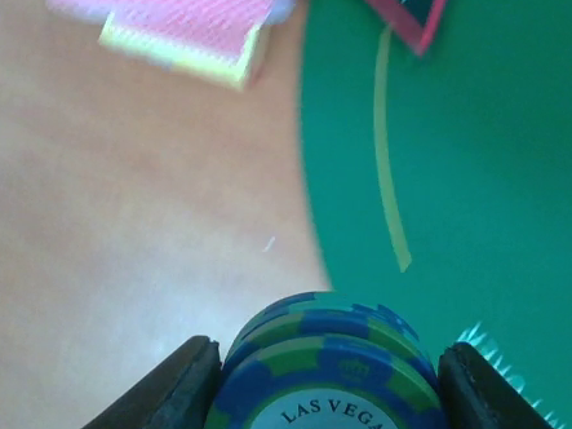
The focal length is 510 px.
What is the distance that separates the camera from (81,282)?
24.8 cm

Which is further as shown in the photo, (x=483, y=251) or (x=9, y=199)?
(x=9, y=199)

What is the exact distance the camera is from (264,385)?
0.08 meters

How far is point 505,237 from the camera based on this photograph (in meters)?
0.21

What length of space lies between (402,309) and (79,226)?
154mm

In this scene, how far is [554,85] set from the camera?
20.5cm

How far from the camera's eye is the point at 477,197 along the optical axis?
0.21m

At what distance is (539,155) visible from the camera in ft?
0.68

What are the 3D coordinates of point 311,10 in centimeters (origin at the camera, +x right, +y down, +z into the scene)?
(1.1, -8.9, 21.8)

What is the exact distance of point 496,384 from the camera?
0.231 feet

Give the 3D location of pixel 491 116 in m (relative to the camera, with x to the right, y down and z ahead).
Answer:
(0.089, -0.042, 0.210)

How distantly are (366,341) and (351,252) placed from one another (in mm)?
149

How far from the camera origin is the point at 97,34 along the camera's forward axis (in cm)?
23.6

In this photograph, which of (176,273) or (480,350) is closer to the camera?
(480,350)

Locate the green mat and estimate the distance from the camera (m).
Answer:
(559,204), 0.209 m

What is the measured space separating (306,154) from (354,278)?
0.194 feet

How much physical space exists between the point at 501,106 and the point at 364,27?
69 mm
